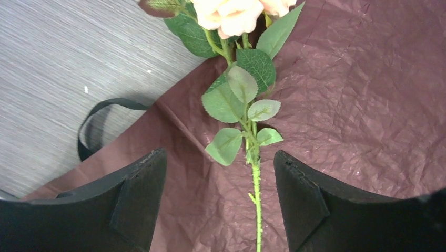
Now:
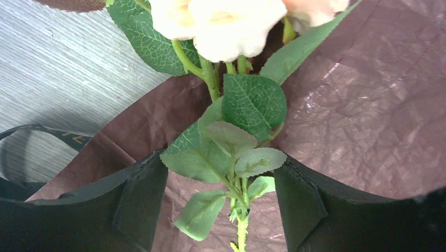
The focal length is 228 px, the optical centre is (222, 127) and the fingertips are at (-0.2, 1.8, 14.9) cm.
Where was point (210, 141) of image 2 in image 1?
[230, 89]
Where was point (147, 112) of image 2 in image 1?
[188, 86]
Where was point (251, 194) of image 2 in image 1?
[260, 139]
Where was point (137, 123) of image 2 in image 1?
[181, 94]
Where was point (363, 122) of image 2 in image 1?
[329, 83]
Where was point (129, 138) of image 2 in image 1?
[176, 104]
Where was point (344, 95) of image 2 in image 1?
[313, 65]
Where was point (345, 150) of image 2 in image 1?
[321, 105]
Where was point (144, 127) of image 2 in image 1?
[186, 96]
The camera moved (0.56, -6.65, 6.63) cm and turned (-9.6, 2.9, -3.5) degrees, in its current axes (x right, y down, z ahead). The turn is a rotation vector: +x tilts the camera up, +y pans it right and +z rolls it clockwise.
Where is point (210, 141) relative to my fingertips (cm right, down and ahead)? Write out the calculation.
Same point in image 1: (230, 89)
Lens distortion: small
Corrected for the turn = (230, 89) rotated by (9.6, -2.9, 3.5) degrees = (222, 49)
Shift in y = 49 - 141 = -92 px
Pixels from centre = 49 - 127 = -78 px
Depth = (focal length * move down - pixels from centre * move ahead) / shift = (228 * (-6.65) - (-78) * 6.63) / (-92) = (-1516.2 - (-517.14)) / (-92) = -999.06 / (-92) = 10.9 cm
Right of the camera = (x - centre x) * depth / focal length = (210 - 222) * 10.9 / 228 = -0.6 cm
Down from the camera = (y - centre y) * depth / focal length = (141 - 127) * 10.9 / 228 = 0.7 cm
Offset = (right, down, depth) - fingertips = (-0.6, 0.7, 10.9) - (-0.2, 1.8, 14.9) = (-0.4, -1.1, -4.0) cm
Would the fingertips close on that exact spot? no
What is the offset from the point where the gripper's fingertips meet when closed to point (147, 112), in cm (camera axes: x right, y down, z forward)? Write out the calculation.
Same point in image 1: (188, 86)
Lens distortion: small
Corrected for the turn = (188, 86) rotated by (9.6, -2.9, 3.5) degrees = (178, 42)
Shift in y = 42 - 112 = -70 px
Pixels from centre = 42 - 127 = -85 px
Depth = (focal length * move down - pixels from centre * move ahead) / shift = (228 * (-6.65) - (-85) * 6.63) / (-70) = (-1516.2 - (-563.55)) / (-70) = -952.65 / (-70) = 13.6 cm
Right of the camera = (x - centre x) * depth / focal length = (147 - 222) * 13.6 / 228 = -4.5 cm
Down from the camera = (y - centre y) * depth / focal length = (112 - 127) * 13.6 / 228 = -0.9 cm
Offset = (right, down, depth) - fingertips = (-4.5, -0.9, 13.6) - (-0.2, 1.8, 14.9) = (-4.3, -2.7, -1.3) cm
Would the fingertips close on that exact spot? no
